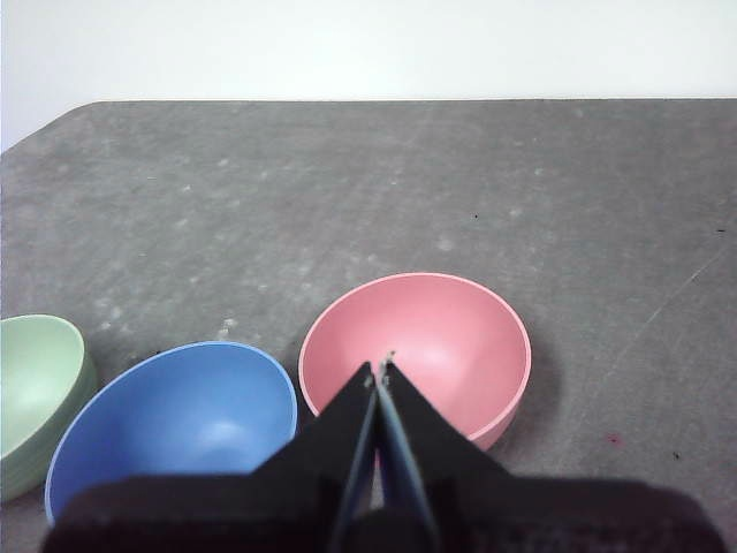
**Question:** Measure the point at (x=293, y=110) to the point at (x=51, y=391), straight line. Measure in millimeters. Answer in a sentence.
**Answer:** Taking depth into account, the point at (x=293, y=110) and the point at (x=51, y=391) are 546 millimeters apart.

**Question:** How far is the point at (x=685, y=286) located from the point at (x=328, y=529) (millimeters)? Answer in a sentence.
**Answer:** The point at (x=328, y=529) lies at a distance from the point at (x=685, y=286) of about 458 millimeters.

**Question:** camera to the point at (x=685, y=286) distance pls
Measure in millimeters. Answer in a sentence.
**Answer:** From where the picture was taken, the point at (x=685, y=286) is about 439 millimeters away.

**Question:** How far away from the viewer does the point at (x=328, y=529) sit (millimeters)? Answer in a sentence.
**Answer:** The camera is separated from the point at (x=328, y=529) by 67 millimeters.

